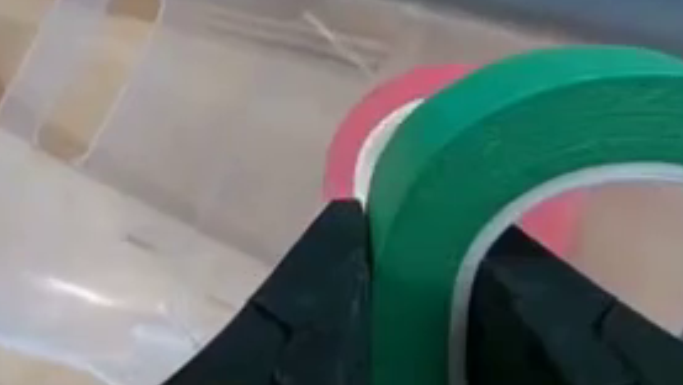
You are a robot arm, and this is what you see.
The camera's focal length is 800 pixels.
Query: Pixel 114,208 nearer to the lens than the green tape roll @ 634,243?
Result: no
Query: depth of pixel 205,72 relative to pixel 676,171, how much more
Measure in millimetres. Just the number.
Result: 190
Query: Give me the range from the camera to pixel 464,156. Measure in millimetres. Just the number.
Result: 86
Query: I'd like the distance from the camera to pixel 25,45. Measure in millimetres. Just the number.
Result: 322
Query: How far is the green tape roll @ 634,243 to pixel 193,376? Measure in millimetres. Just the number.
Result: 162
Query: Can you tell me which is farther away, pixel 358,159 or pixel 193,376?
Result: pixel 358,159
